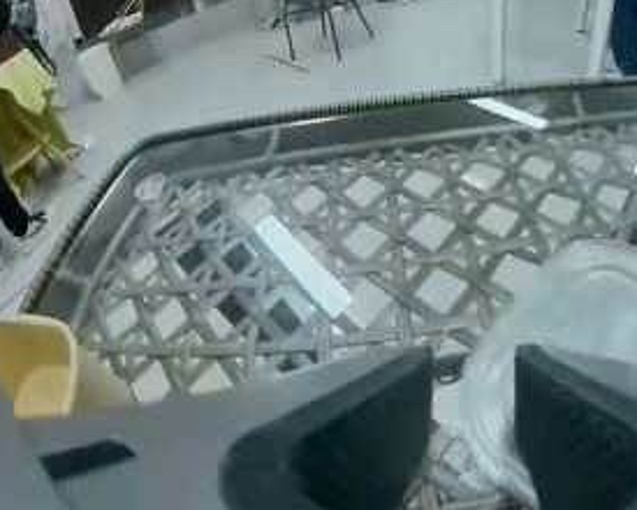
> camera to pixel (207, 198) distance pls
29.3 centimetres
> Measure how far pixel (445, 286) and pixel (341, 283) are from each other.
5.9 centimetres
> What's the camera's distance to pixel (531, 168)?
20.2 centimetres
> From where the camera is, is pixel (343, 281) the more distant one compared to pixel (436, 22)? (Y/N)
N
